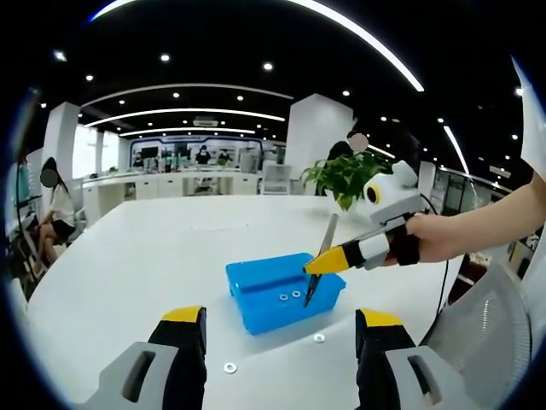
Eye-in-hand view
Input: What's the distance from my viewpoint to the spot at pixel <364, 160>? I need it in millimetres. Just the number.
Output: 717
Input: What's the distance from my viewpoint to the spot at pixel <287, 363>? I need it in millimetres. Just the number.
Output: 174
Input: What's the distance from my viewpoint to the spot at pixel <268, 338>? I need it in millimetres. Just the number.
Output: 212
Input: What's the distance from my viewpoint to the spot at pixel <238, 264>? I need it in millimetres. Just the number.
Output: 292
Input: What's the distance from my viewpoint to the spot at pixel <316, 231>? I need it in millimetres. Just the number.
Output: 637
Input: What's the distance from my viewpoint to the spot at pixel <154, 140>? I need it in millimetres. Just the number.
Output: 4069
